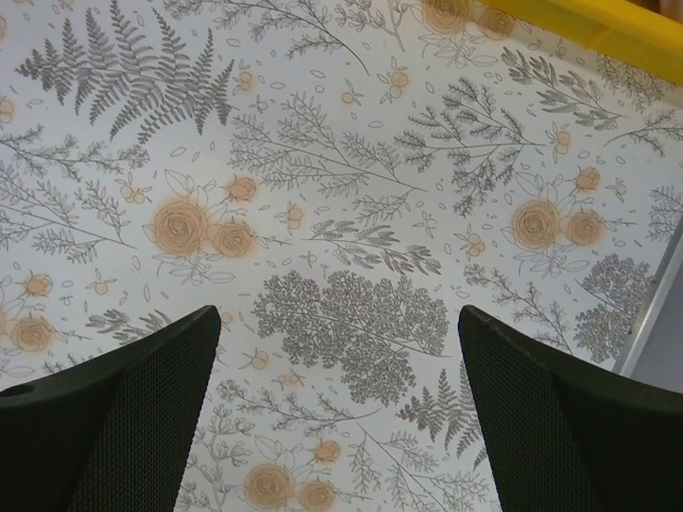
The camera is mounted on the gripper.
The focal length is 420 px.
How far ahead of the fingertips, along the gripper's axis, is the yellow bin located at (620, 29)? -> 8.3 in
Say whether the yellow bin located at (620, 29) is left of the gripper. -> no
